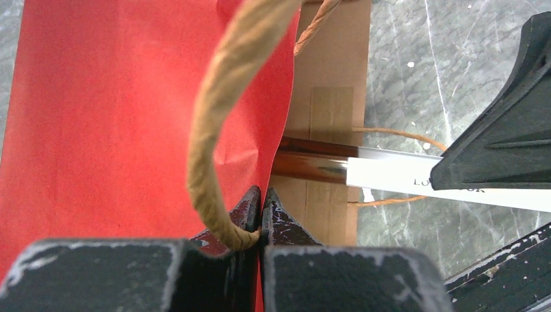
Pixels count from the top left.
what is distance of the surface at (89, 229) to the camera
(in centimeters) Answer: I'd say 25.3 cm.
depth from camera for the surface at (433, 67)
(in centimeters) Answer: Approximately 31.8 cm.
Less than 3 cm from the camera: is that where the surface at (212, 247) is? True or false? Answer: False.
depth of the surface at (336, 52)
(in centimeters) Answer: It's 26.5 cm away.
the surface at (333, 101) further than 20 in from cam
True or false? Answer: False.
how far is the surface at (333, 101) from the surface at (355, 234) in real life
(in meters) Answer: Just about 0.132 m.
